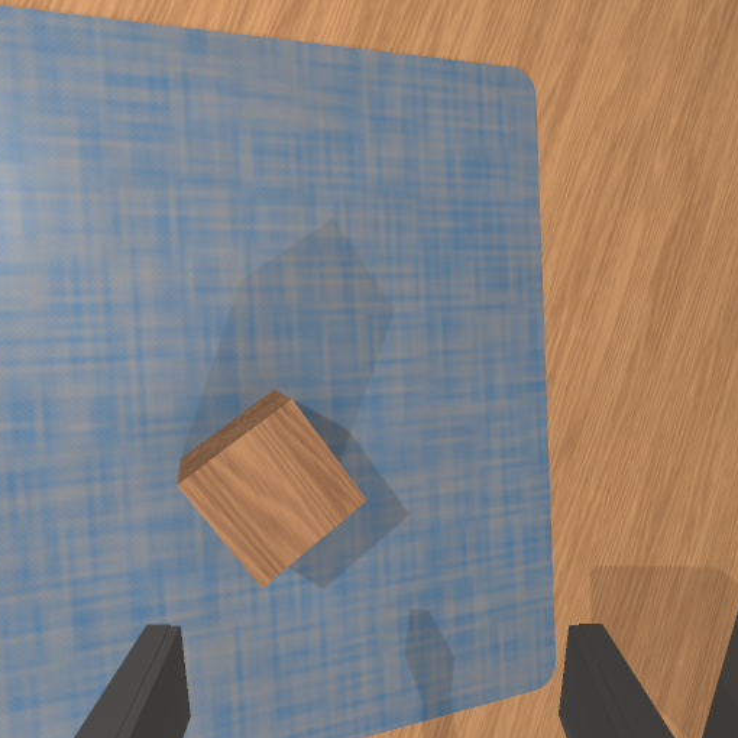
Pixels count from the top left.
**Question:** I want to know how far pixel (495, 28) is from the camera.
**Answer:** Pixel (495, 28) sits about 11.4 inches away.

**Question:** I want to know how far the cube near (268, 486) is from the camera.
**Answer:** The cube near (268, 486) sits about 8.4 inches away.

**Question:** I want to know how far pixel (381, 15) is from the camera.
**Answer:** Pixel (381, 15) sits about 10.7 inches away.

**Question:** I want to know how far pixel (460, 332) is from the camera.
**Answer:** Pixel (460, 332) sits about 11.4 inches away.

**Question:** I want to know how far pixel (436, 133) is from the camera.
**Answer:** Pixel (436, 133) sits about 11.1 inches away.

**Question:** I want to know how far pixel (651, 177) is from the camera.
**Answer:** Pixel (651, 177) sits about 12.7 inches away.

